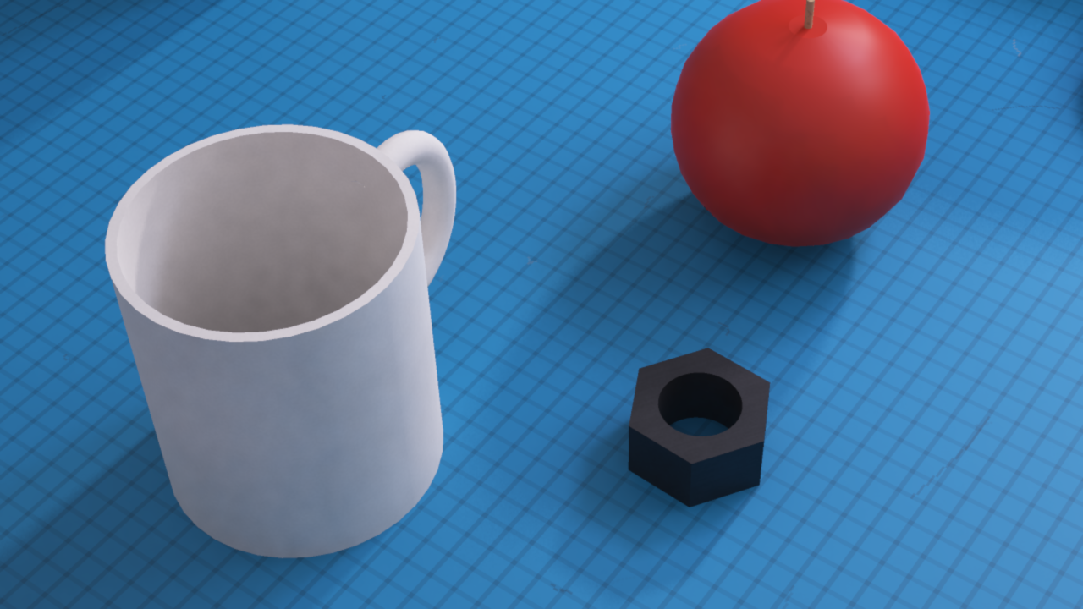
- Determine whether the spot at (871, 203) is located at a distance greater than 0.75 metres from the camera.
= No
- Determine whether the nut @ (698, 397) is located at a distance greater than 0.36 metres from the camera.
= Yes
- Determine whether the mug @ (305, 394) is located at a distance greater than 0.3 metres from the camera.
= Yes
- Determine whether the spot at (320, 31) is located at a distance greater than 0.33 metres from the camera.
= Yes
- Determine whether the spot at (726, 326) is located at a distance greater than 0.4 metres from the camera.
= Yes
- Determine whether the spot at (51, 492) is located at a distance greater than 1 metre from the camera.
= No
